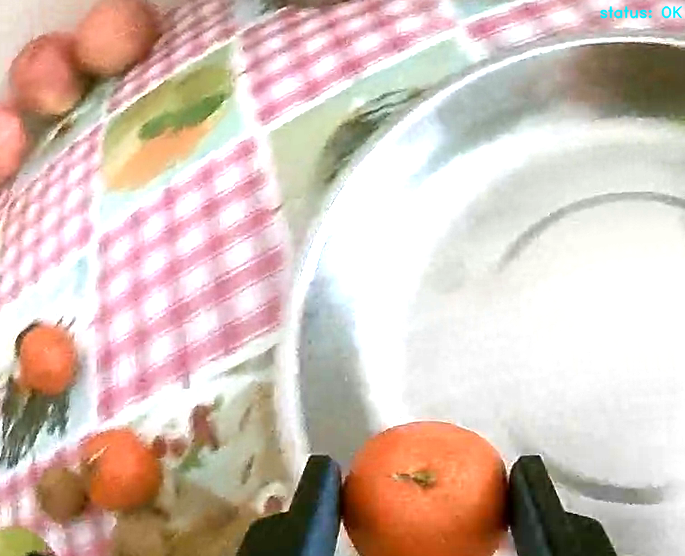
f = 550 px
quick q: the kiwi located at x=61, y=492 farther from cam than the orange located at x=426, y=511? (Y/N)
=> Y
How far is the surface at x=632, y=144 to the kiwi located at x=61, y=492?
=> 29.2 cm
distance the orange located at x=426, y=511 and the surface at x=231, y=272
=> 17.4 cm
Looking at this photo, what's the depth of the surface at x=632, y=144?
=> 19.3 cm
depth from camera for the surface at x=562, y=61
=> 19.4 cm
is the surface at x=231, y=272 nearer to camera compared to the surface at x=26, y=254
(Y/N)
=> Y
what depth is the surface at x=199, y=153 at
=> 31.0 cm
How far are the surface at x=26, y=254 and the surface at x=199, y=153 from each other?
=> 16.5 cm
